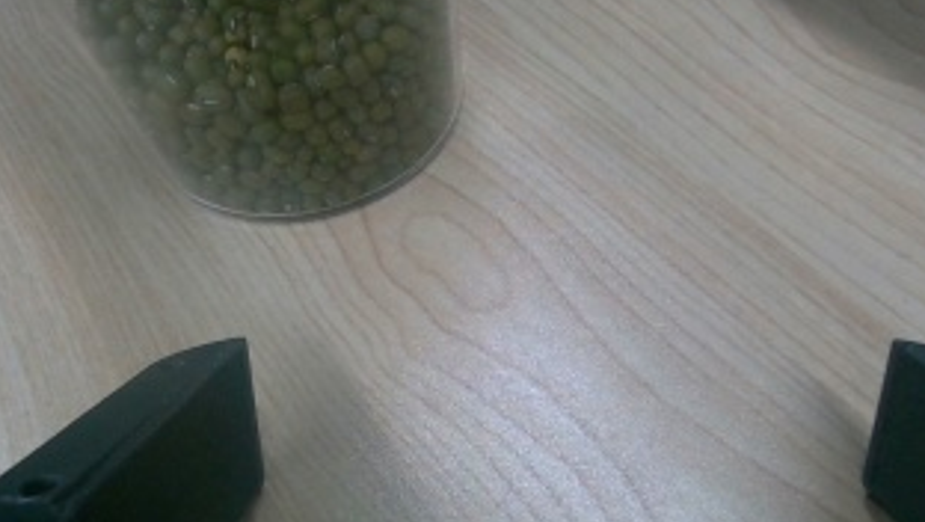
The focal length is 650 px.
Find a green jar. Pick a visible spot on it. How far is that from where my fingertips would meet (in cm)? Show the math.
Where the fingertips would meet: at (553, 358), depth ~ 11.2 cm
Green jar: at (280, 60), depth ~ 7.6 cm
Ahead = object depth - fingertip depth = 7.6 - 11.2 = -3.6 cm
Right of the fingertips ~ -3.5 cm
Down from the fingertips ~ -3.7 cm
Total distance = sqrt(ahead**2 + right**2 + down**2) = sqrt((-3.6)**2 + (-3.5)**2 + (-3.7)**2) = 6.2 cm
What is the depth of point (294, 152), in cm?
8.6
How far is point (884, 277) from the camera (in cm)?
9.1
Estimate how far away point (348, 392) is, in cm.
8.4
